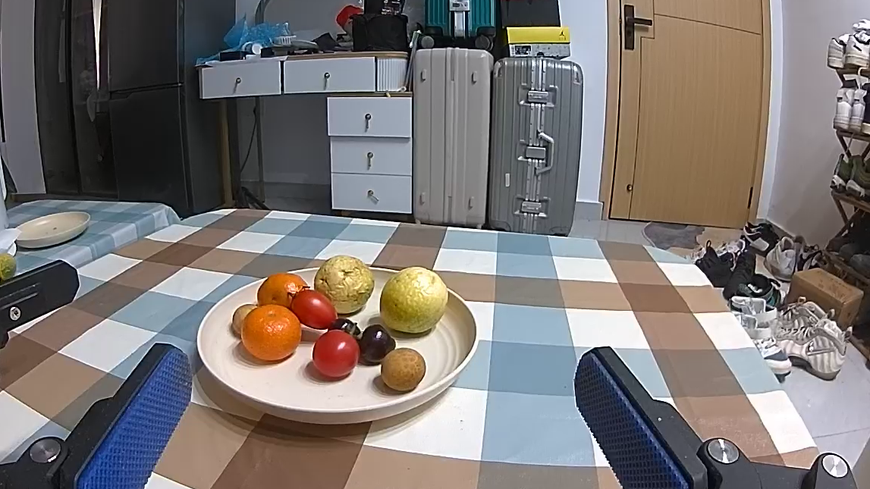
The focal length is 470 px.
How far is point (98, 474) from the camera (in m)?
0.062
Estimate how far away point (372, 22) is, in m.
1.759
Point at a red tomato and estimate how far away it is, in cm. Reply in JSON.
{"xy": [334, 353], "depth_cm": 28.8}
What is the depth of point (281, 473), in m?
0.216
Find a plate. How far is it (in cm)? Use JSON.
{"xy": [287, 387], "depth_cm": 28.5}
